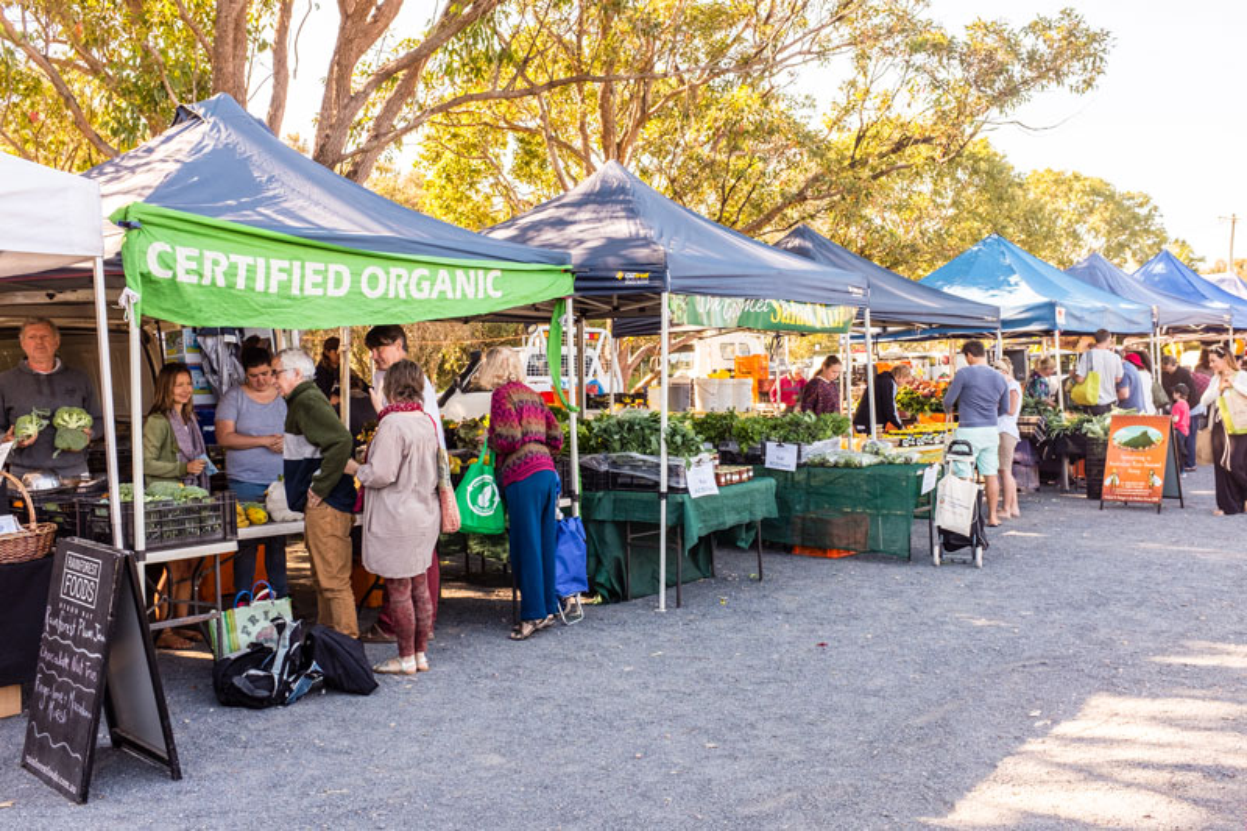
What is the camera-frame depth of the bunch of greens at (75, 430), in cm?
597.3
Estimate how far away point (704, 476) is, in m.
7.61
